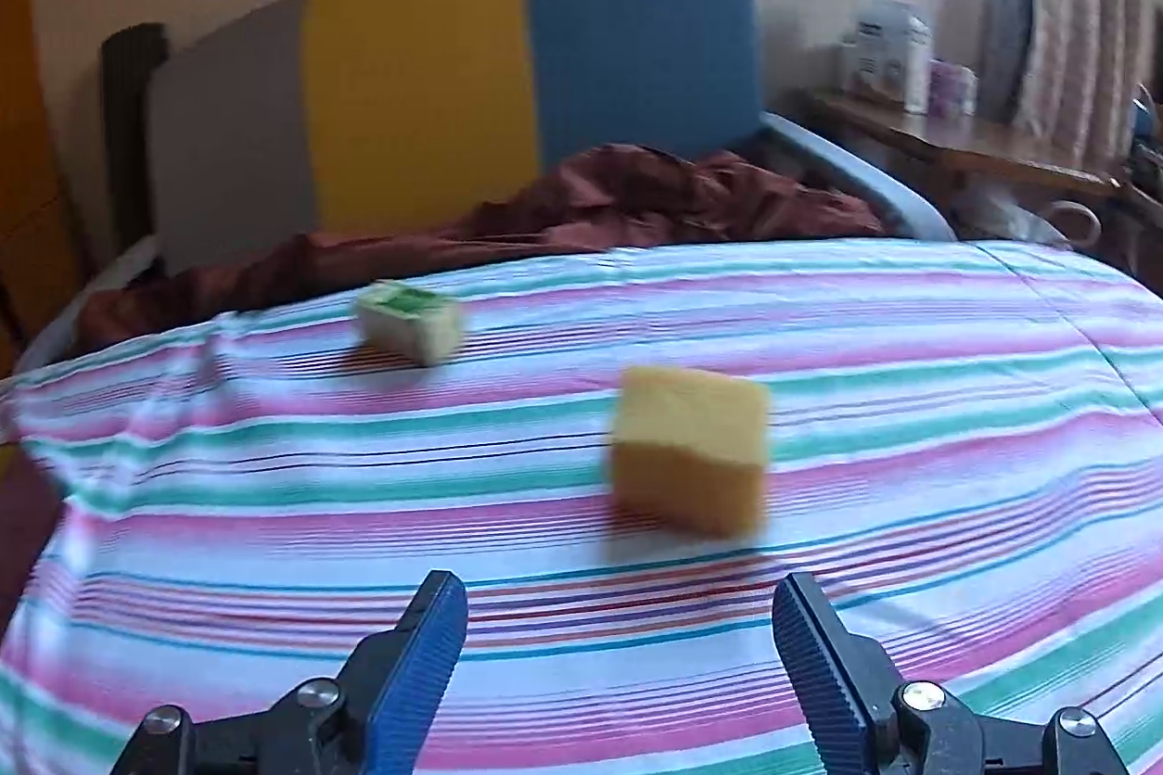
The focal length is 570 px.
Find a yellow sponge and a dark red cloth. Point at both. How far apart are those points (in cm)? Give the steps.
Yellow sponge: pixel (690, 438), depth ≈ 20.2 cm
Dark red cloth: pixel (612, 196), depth ≈ 53.7 cm
Gap in the image plane ≈ 23.6 cm
Depth gap = 53.7 − 20.2 = 33.5 cm
Straight-line distance = √(gap in the image plane² + depth gap²) = √(23.6² + 33.5²) = 41.0 cm
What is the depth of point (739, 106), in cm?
80.9
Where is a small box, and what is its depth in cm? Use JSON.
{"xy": [412, 322], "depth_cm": 29.3}
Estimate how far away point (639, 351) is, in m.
0.31
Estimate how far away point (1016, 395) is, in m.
0.27
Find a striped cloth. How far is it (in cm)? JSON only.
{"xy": [1025, 481], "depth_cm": 21.8}
